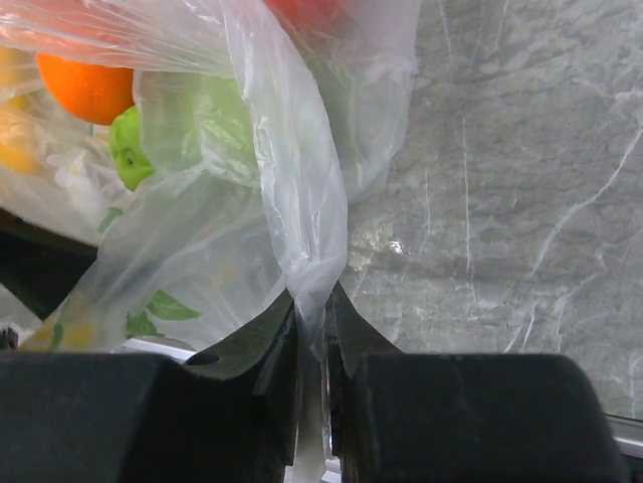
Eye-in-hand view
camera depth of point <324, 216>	143 mm
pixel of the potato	no potato in this image
